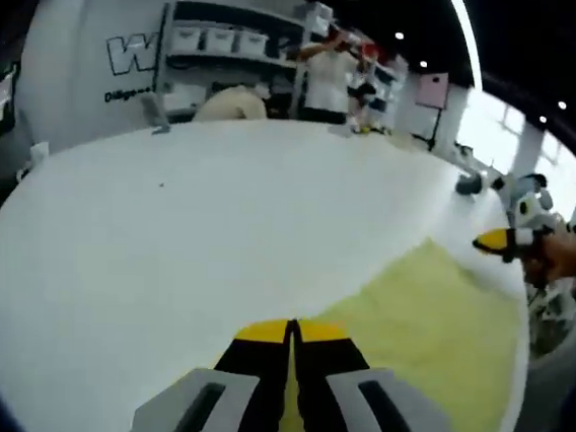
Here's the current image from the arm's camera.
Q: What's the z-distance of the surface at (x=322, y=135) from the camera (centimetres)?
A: 86.3 centimetres
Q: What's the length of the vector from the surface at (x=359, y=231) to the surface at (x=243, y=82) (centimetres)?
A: 275.8 centimetres
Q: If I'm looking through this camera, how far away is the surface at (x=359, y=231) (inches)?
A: 11.3 inches
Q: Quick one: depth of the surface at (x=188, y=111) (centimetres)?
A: 167.2 centimetres
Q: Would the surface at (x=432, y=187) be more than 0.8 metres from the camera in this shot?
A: no
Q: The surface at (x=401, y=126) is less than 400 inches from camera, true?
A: yes
